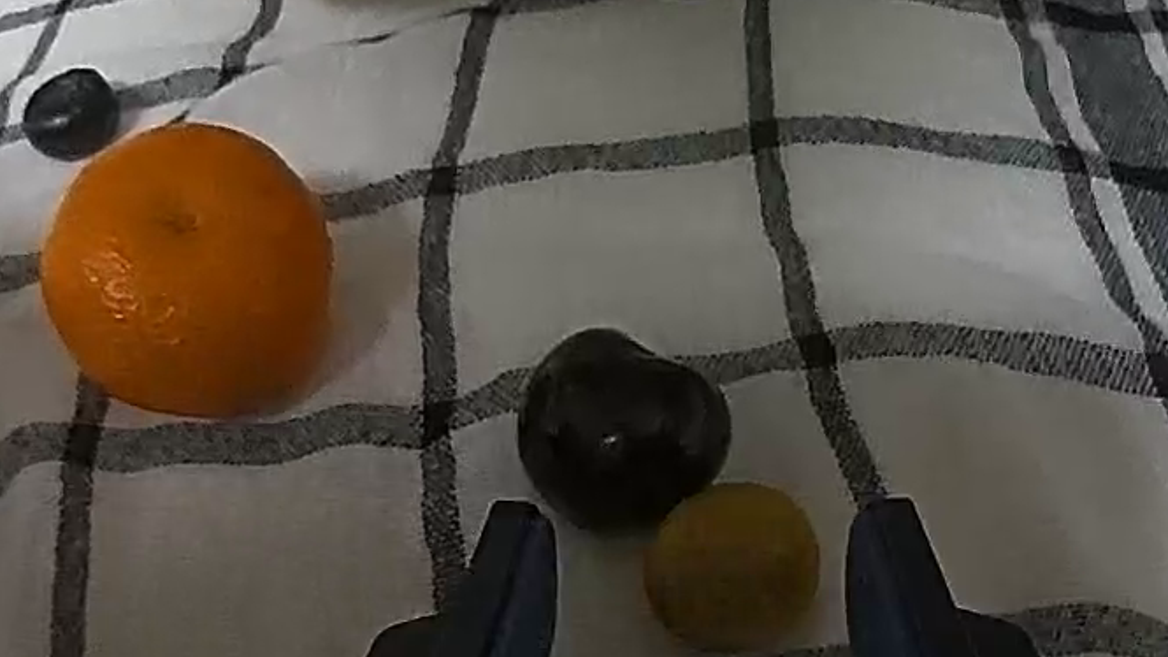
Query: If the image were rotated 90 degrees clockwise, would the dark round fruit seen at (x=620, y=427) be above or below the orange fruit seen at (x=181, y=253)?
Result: Below.
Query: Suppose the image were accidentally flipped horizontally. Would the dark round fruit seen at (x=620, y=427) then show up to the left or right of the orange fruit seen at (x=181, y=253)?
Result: Left.
